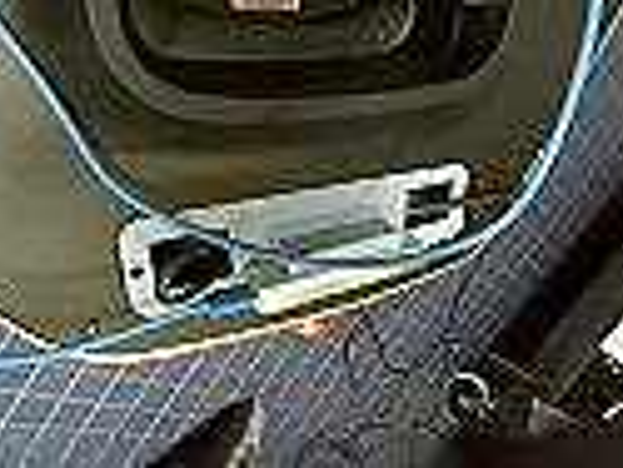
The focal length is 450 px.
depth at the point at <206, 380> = 70.8 cm
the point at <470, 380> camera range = 106.5 cm
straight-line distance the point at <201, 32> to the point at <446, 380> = 99.7 cm
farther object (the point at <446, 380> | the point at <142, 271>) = The point at <446, 380>
